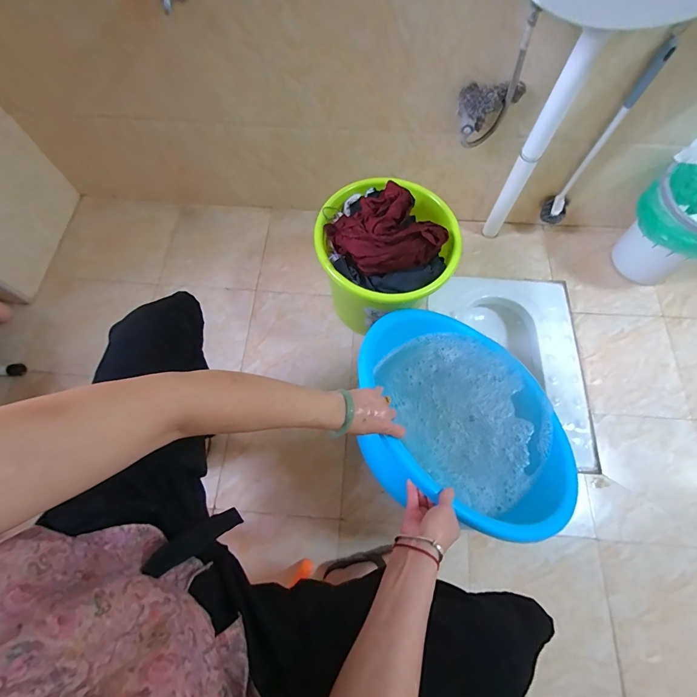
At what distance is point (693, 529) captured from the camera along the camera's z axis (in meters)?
0.81

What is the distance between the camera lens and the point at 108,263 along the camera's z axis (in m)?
1.08

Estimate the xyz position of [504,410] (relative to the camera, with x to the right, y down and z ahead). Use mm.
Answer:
(354, 141, 799)

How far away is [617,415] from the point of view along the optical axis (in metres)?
0.93

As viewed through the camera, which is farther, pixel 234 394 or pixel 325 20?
pixel 325 20

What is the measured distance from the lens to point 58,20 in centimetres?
74.1

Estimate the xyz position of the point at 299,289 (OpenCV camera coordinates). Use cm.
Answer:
(-14.6, -17.7, 105.2)

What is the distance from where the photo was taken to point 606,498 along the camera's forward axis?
0.85 metres

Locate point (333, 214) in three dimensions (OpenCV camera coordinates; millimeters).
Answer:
(-34, -304, 797)

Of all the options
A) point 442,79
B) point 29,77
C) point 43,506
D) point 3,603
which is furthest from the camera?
point 29,77

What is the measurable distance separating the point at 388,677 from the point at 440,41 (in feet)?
3.42

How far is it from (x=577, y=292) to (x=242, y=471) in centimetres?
107.3

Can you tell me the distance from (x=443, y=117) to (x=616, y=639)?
1.24 metres

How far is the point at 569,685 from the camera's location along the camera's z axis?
736mm

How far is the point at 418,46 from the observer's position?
74.3cm

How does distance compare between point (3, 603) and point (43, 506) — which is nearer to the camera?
point (3, 603)

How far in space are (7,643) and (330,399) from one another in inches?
13.20

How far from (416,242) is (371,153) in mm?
433

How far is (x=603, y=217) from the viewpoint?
1.10 m

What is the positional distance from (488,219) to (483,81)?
390 millimetres

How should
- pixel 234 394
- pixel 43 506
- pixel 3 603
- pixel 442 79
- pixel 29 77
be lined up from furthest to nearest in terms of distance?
pixel 29 77 → pixel 442 79 → pixel 234 394 → pixel 43 506 → pixel 3 603

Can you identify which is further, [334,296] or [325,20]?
[334,296]

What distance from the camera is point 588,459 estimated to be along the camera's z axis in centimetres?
89.4
